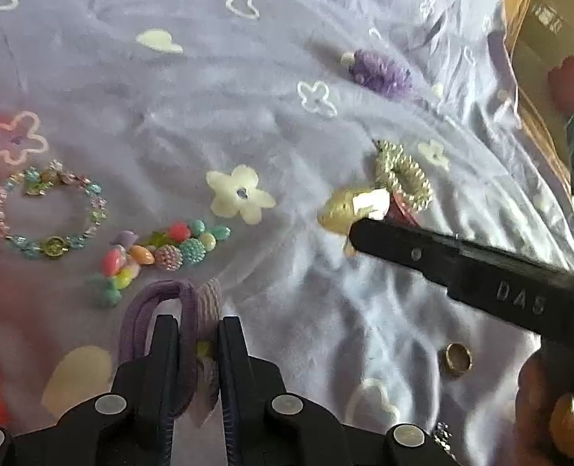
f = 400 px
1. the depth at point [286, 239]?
24 centimeters.
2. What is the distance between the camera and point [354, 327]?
22 centimeters.
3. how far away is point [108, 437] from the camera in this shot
7 centimeters.
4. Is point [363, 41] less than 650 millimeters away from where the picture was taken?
Yep.
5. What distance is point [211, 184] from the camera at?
23 centimeters.
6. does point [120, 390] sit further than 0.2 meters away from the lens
Nope.
